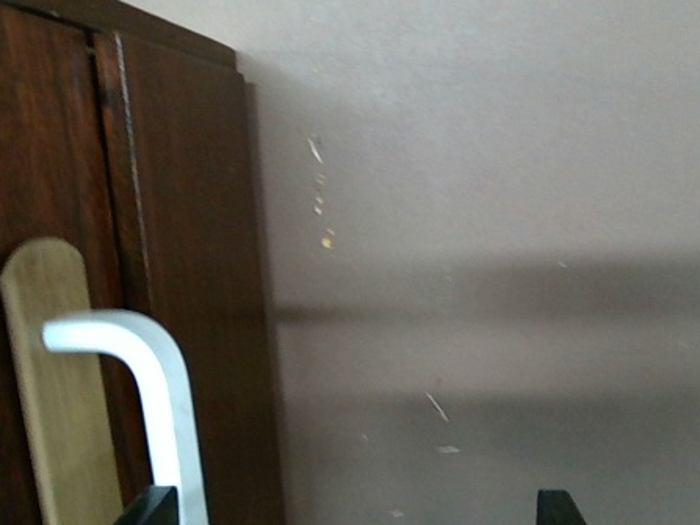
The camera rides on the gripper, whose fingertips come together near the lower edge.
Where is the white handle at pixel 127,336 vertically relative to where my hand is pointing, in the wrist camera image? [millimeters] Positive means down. -47
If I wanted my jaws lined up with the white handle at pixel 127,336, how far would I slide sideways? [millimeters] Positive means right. -58
